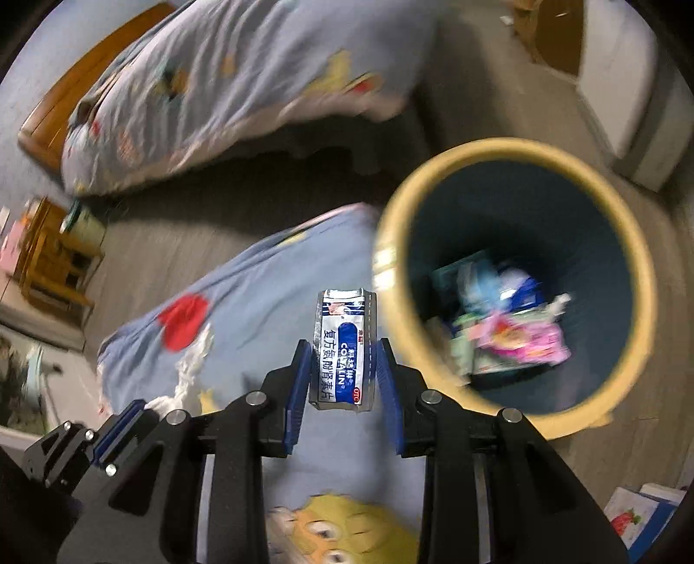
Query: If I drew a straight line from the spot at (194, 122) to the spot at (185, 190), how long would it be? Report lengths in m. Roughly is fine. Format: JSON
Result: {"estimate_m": 0.52}
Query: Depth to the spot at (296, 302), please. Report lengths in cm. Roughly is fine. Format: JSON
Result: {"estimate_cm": 24}
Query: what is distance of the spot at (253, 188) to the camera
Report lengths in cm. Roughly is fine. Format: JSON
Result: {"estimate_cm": 67}
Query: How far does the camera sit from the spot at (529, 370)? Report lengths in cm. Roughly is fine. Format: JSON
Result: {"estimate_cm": 27}
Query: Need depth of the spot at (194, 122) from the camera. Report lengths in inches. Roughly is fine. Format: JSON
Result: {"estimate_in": 15}
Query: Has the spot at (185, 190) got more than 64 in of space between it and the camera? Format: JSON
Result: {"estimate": false}
